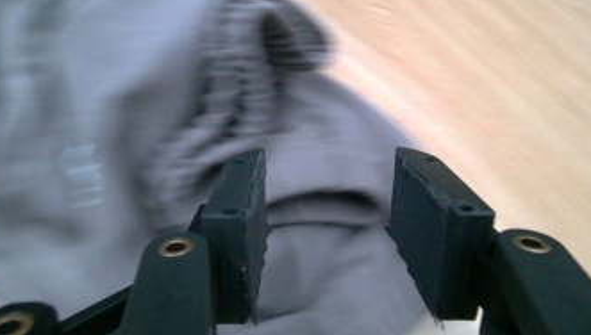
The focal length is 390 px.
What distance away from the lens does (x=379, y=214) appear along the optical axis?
176mm

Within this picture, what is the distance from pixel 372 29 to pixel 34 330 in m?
0.233

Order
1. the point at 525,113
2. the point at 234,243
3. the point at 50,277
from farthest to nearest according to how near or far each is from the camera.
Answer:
the point at 525,113 → the point at 50,277 → the point at 234,243

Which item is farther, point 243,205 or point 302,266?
point 302,266

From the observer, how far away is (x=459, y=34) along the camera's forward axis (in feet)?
0.809

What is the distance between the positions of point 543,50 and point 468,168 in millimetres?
115

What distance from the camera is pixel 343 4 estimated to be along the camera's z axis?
0.252 metres

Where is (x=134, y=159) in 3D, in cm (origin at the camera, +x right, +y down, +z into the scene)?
(-6.8, -0.4, 16.5)

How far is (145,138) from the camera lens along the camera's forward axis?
0.165 metres

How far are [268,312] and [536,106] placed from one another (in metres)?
0.189

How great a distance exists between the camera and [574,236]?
0.601 ft

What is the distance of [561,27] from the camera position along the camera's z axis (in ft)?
0.848

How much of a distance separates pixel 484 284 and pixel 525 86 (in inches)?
7.89

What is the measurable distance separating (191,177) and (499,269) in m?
0.129

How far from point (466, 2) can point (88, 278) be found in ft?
0.915

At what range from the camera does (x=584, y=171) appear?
0.202m

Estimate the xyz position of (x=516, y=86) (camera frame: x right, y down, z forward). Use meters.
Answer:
(0.132, -0.049, 0.228)

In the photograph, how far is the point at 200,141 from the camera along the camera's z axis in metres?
0.169

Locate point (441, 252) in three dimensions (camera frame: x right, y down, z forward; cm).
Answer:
(2.8, 1.6, 7.5)

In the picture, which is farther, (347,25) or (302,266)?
(347,25)

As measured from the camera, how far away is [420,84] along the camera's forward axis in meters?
0.223

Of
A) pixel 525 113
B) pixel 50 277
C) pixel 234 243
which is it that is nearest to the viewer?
pixel 234 243
